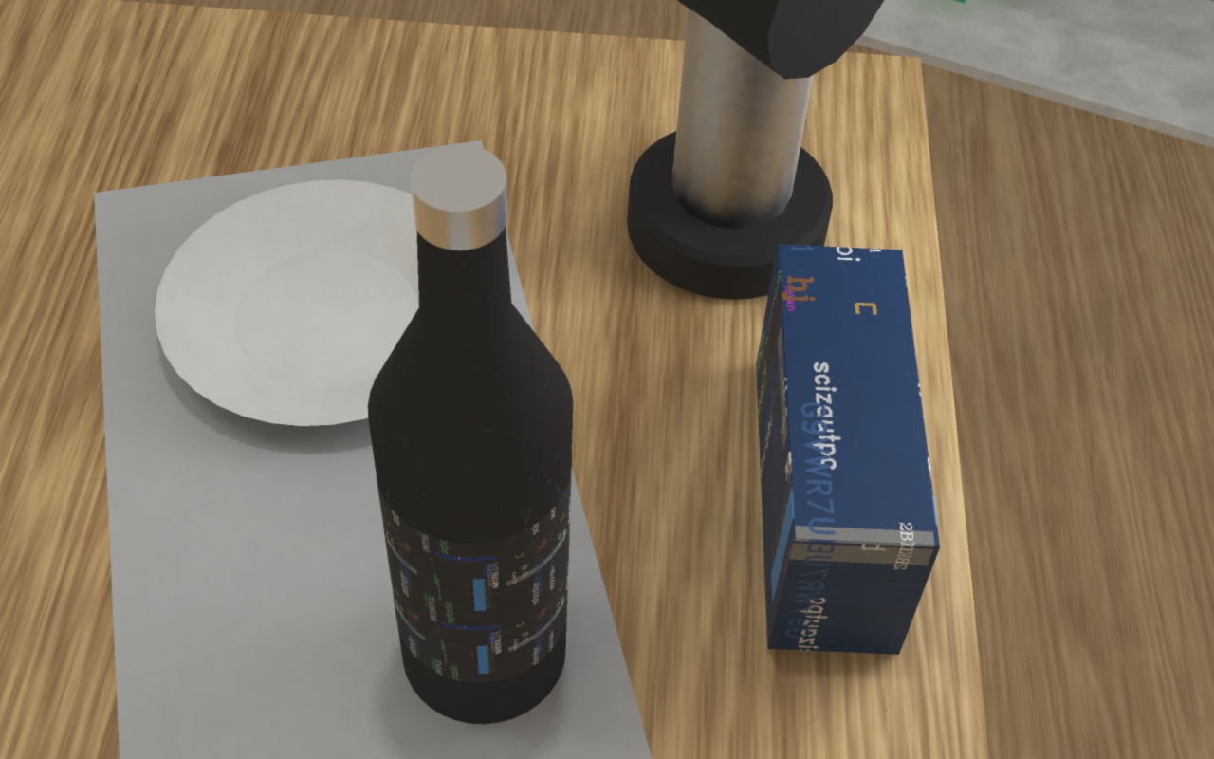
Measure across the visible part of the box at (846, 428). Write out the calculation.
True size ≈ 19.5 cm
Edges: (839, 247), (855, 652)
Size in pixels = √((855 − 839)² + (652 − 247)²) = 405 px
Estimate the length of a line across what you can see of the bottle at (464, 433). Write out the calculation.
True size ≈ 7.3 cm
Edges: (370, 431), (571, 437)
Size in pixels = √((571 − 370)² + (437 − 431)²) = 201 px
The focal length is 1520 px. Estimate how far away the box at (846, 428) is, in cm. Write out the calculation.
Depth = focal length × true size ÷ size in pixels = 1520 × 19.5 ÷ 405 = 73.2 cm
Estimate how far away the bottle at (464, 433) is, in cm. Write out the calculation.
Depth = focal length × true size ÷ size in pixels = 1520 × 7.3 ÷ 201 = 55.2 cm
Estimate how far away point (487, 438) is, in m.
0.532
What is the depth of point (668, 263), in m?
0.844
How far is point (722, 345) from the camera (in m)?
0.832
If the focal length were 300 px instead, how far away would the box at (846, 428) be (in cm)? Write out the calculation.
Depth = focal length × true size ÷ size in pixels = 300 × 19.5 ÷ 405 = 14.4 cm
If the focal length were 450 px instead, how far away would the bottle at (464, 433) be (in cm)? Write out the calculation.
Depth = focal length × true size ÷ size in pixels = 450 × 7.3 ÷ 201 = 16.3 cm
